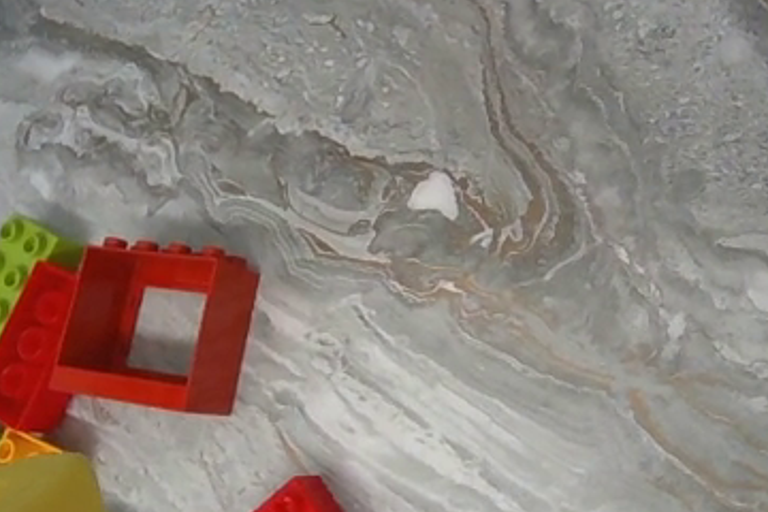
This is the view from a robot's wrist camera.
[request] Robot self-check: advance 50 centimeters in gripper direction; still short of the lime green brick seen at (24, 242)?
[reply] no
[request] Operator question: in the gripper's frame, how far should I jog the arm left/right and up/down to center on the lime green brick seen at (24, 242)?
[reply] 18.9 centimeters left, then 10.9 centimeters down
